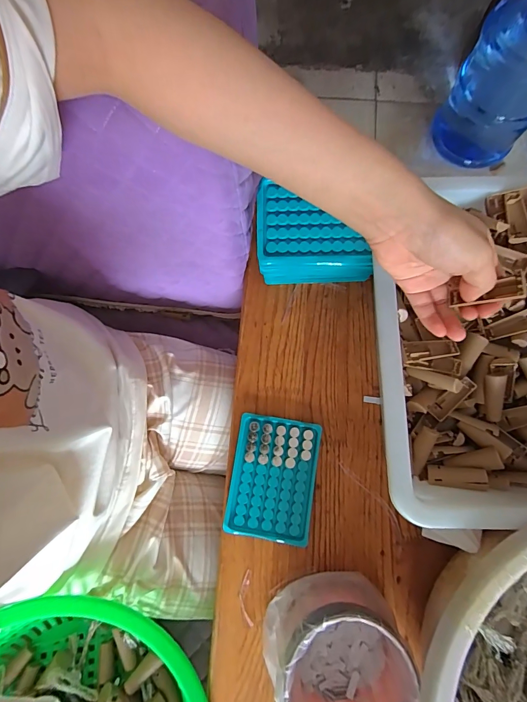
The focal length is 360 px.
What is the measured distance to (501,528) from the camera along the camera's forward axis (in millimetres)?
292

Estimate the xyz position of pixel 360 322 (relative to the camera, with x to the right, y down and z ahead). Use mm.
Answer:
(123, -37, 447)

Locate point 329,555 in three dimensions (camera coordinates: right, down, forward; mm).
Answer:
(75, 230, 406)

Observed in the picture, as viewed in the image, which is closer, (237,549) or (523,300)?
(523,300)

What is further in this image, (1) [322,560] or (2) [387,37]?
(2) [387,37]

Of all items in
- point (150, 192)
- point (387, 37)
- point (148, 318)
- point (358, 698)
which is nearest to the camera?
point (150, 192)

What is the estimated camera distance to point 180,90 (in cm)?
20.1

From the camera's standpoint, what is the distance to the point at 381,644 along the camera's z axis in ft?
1.230

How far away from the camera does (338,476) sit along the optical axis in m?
0.418

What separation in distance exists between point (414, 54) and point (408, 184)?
4.036 feet

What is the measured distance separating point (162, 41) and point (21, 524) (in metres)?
0.353

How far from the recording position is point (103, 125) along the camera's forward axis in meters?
0.261

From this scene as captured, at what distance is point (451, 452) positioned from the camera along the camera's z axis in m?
0.352

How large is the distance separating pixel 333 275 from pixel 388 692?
429 mm

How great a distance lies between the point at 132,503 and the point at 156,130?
1.265 feet

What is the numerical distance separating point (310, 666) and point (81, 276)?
20.43 inches

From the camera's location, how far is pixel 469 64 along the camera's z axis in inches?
33.63

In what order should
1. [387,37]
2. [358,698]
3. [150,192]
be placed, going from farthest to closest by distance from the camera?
[387,37] > [358,698] > [150,192]

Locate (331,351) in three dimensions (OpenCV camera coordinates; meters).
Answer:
(0.085, -0.001, 0.442)

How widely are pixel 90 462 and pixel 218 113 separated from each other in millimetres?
336

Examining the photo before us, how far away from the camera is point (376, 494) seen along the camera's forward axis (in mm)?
410

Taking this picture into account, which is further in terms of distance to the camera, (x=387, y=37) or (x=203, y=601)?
(x=387, y=37)

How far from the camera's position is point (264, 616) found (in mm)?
395
